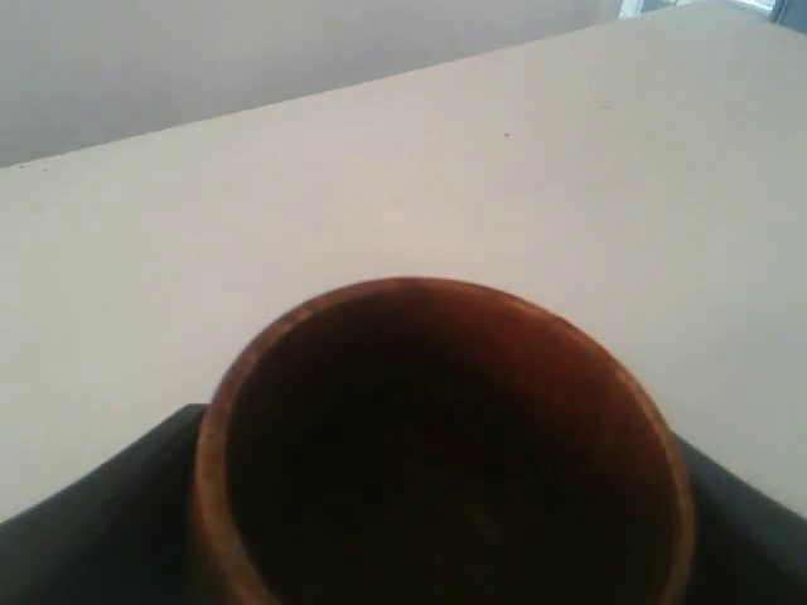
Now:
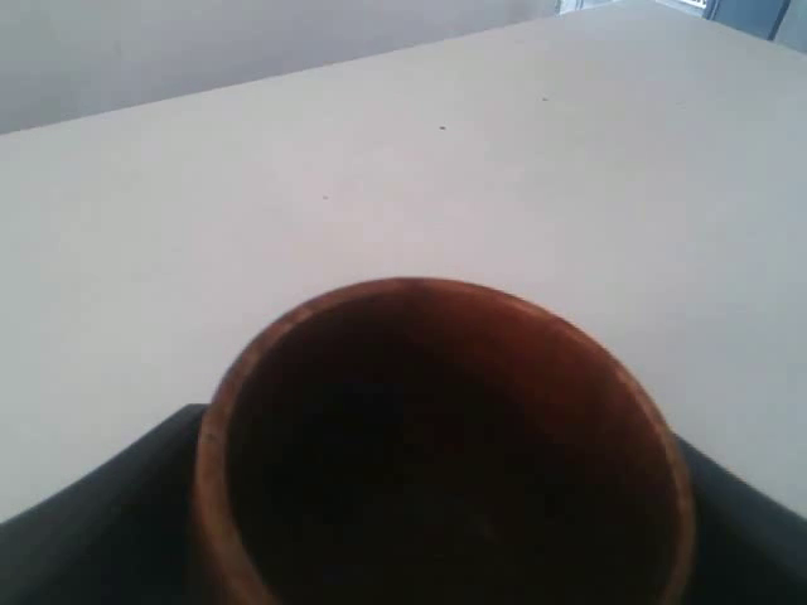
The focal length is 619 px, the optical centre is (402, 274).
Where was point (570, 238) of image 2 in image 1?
[620, 239]
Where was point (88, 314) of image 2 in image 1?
[194, 298]
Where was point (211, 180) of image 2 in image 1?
[291, 180]
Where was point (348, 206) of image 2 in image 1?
[413, 205]
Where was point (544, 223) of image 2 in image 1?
[595, 224]
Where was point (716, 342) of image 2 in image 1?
[755, 339]
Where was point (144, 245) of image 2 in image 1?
[237, 238]
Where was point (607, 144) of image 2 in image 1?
[660, 146]
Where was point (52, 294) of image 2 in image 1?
[163, 280]
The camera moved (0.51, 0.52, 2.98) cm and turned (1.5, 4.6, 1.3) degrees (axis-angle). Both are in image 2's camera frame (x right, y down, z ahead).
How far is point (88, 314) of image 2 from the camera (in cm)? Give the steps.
Match in image 1: (194, 298)
Lens distortion: small
Without the rotation = (194, 298) rotated by (-1.5, -4.6, -1.3) degrees = (137, 321)
Parallax in x = 137 − 88 = 49 px
Pixels from centre = 137 − 402 = -265 px
Depth = (focal length × move right − pixels from centre × move ahead) ÷ parallax = (619 × 0.51 − (-265) × 2.98) ÷ 49 = (315.69 − (-789.7)) ÷ 49 = 1105.39 ÷ 49 = 22.6 cm
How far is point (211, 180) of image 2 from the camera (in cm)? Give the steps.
Match in image 1: (291, 180)
Lens distortion: small
Without the rotation = (291, 180) rotated by (-1.5, -4.6, -1.3) degrees = (237, 198)
Parallax in x = 237 − 211 = 26 px
Pixels from centre = 237 − 402 = -165 px
Depth = (focal length × move right − pixels from centre × move ahead) ÷ parallax = (619 × 0.51 − (-165) × 2.98) ÷ 26 = (315.69 − (-491.7)) ÷ 26 = 807.39 ÷ 26 = 31.1 cm
